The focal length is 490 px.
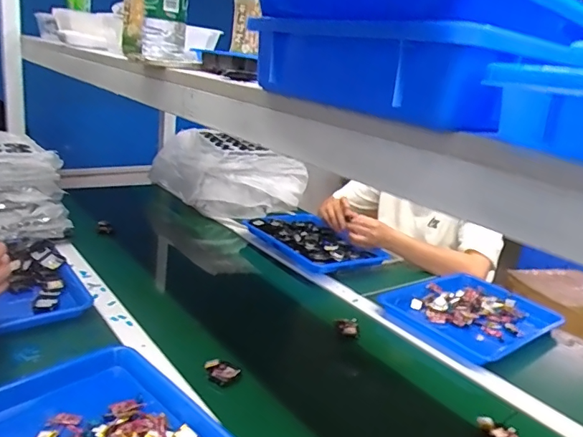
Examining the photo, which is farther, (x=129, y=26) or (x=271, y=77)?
(x=129, y=26)

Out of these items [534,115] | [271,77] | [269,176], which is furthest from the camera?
[269,176]

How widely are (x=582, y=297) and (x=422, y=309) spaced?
1672mm

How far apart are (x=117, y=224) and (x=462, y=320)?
0.810 meters

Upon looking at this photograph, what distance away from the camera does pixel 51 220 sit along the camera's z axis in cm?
102.2

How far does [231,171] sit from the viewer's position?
1335mm

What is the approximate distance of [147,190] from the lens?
5.252 ft

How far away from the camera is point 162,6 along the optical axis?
68.2 cm

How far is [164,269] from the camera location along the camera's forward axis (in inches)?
63.03

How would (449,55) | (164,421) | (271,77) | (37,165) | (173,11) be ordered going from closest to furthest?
1. (449,55)
2. (271,77)
3. (164,421)
4. (173,11)
5. (37,165)

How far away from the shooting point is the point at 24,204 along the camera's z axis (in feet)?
3.244

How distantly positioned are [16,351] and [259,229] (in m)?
0.583

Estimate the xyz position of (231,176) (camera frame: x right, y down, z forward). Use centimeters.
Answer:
(-16.4, -11.6, 133.7)

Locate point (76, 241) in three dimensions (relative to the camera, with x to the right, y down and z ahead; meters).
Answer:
(-0.500, 0.054, 1.126)

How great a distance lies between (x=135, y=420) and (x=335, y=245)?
66.1cm

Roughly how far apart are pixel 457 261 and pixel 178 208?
88.8cm

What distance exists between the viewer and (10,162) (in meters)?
0.973

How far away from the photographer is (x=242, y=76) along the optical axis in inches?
21.53

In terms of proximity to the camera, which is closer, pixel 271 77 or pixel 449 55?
pixel 449 55

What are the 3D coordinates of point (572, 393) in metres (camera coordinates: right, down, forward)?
(0.511, 0.319, 0.882)

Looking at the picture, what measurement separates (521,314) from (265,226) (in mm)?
596

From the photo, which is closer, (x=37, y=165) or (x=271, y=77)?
(x=271, y=77)

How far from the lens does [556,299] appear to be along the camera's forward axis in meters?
2.229
